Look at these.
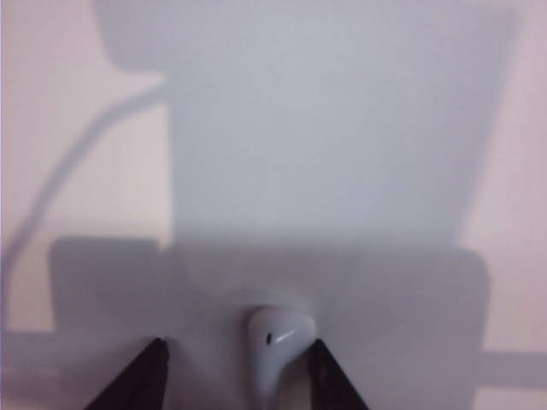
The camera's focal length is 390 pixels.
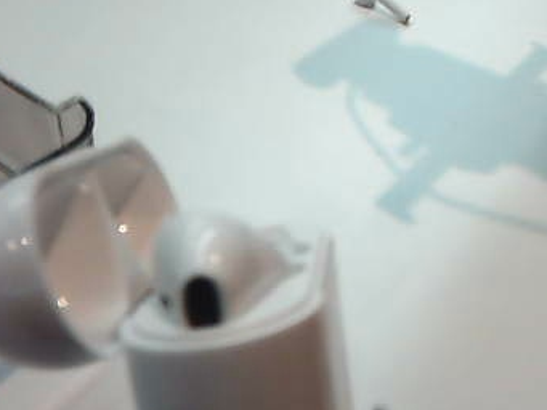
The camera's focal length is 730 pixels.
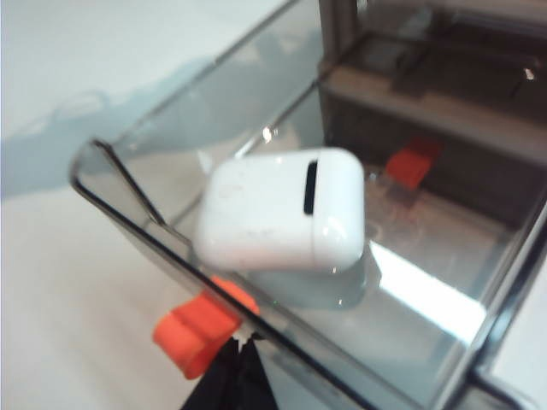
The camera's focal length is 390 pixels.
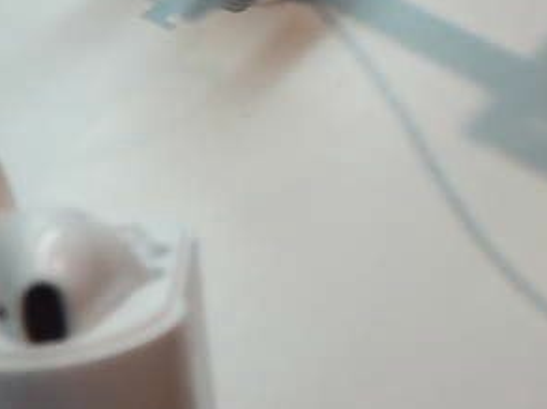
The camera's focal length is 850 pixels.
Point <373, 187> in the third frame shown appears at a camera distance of 0.218 m.
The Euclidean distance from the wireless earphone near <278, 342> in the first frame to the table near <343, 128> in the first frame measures 0.055 m.
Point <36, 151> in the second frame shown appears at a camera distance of 0.246 m.
